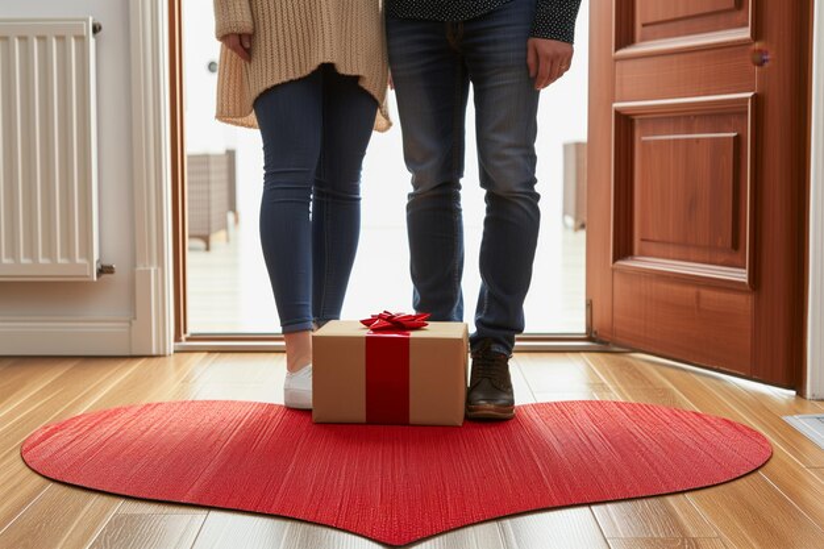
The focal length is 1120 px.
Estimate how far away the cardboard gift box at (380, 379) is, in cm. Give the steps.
Edges: (312, 373), (467, 373)
True size ≈ 26.2 cm
Apparent size = 467 - 312 = 155 px
Distance from the camera = focal length · true size / apparent size = 1120 · 26.2 / 155 = 189.3 cm
